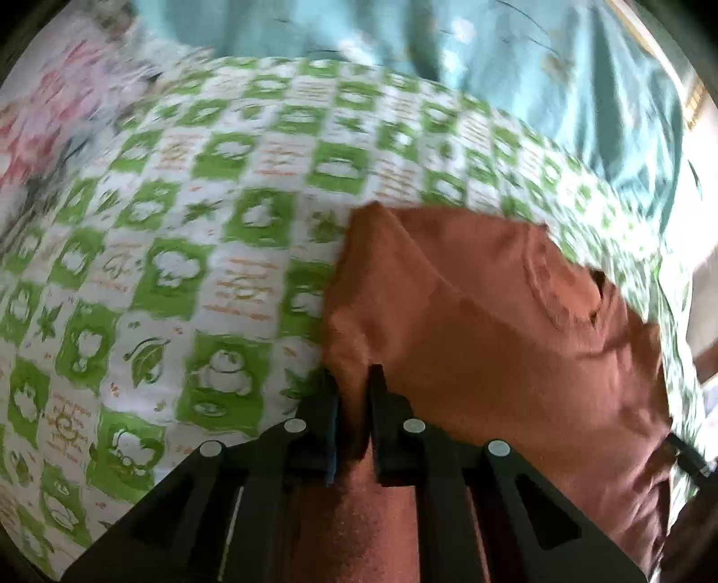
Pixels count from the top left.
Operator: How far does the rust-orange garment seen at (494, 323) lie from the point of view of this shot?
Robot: 120 mm.
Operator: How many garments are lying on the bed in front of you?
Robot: One
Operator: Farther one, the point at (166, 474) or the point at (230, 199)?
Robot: The point at (230, 199).
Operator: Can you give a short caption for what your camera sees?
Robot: A robot's black gripper reaches for a rust-coloured top laid on a patterned bed sheet.
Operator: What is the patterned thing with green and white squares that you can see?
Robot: A bed sheet
